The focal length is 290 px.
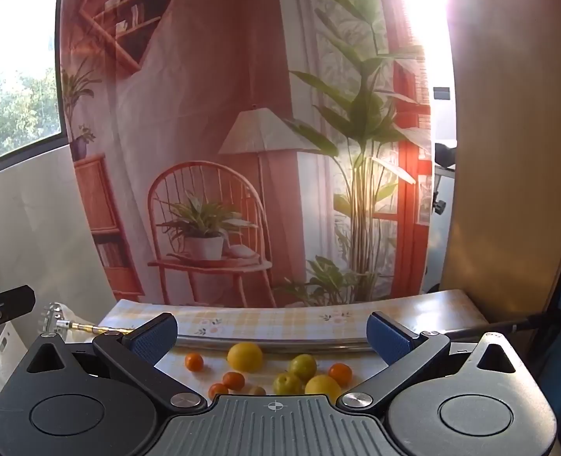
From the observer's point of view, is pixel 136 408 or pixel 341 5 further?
pixel 341 5

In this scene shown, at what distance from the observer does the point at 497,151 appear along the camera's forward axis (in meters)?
0.481

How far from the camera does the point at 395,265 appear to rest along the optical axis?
84.7 centimetres

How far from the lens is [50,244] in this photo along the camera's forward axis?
43.19 inches

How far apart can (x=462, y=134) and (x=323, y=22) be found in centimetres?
45.2

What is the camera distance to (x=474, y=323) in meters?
0.510

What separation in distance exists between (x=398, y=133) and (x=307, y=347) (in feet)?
1.921

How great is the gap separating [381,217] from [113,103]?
36.62 inches

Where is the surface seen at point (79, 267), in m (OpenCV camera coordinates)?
(-1.002, 0.181, 1.203)

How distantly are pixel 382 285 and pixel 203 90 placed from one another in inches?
31.51

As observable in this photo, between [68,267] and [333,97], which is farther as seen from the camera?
[68,267]

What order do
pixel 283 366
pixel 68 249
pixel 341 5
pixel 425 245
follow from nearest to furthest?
pixel 283 366 < pixel 341 5 < pixel 425 245 < pixel 68 249

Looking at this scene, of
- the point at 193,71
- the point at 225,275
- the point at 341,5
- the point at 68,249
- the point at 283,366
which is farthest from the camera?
the point at 68,249

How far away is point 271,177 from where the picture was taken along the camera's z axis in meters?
0.830

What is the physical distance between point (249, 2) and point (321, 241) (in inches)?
29.27

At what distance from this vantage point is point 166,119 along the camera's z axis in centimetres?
80.3

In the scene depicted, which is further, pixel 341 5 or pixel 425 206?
pixel 425 206

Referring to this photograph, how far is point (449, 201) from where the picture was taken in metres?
0.927

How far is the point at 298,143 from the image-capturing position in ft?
2.550

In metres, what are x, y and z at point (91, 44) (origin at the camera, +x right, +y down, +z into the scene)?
(-0.659, -0.671, 0.725)

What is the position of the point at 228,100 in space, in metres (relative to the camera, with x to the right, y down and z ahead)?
(-0.142, -0.358, 0.756)

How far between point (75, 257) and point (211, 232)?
0.836 meters

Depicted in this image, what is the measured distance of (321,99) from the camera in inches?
28.41
